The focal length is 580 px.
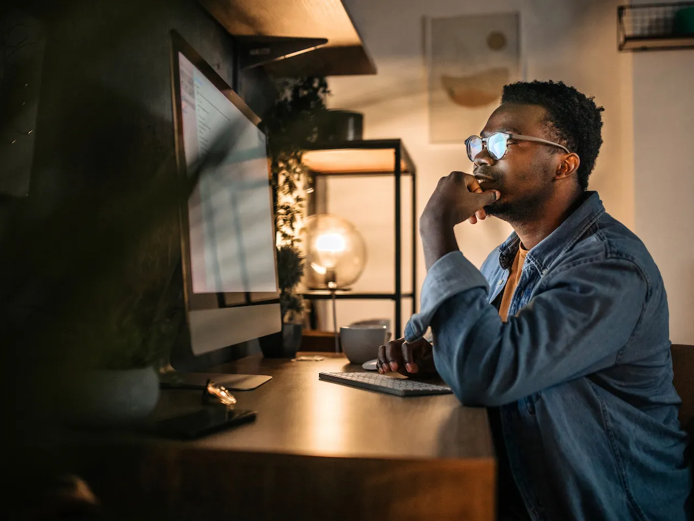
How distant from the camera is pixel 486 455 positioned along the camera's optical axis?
569 millimetres

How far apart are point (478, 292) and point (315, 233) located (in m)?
1.19

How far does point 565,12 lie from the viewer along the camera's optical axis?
2.55 m

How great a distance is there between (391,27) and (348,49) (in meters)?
1.14

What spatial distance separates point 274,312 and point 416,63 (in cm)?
181

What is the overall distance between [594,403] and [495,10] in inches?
87.0

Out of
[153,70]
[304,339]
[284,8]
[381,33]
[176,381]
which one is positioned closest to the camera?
[176,381]

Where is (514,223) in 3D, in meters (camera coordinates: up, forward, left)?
(0.08, 1.25, -0.36)

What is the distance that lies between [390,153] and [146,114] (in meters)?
1.05

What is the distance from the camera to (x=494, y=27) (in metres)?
2.60

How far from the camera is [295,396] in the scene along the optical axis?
2.96 ft

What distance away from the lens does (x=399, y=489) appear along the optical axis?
0.55m

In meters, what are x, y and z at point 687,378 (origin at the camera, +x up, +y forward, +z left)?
(-0.22, 1.06, -0.62)

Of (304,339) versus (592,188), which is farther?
(592,188)

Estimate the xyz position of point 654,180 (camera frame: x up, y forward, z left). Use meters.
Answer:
(0.32, 2.28, -1.21)

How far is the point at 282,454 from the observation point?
0.57 metres

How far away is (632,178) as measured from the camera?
2.30 metres

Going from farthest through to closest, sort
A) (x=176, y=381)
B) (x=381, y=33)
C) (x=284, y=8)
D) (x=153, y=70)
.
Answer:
(x=381, y=33) > (x=284, y=8) > (x=153, y=70) > (x=176, y=381)

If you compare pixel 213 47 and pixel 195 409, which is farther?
pixel 213 47

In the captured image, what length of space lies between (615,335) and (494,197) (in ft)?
1.30

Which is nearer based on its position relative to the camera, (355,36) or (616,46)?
(355,36)

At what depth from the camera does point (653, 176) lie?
229 cm

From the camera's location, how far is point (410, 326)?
0.93m
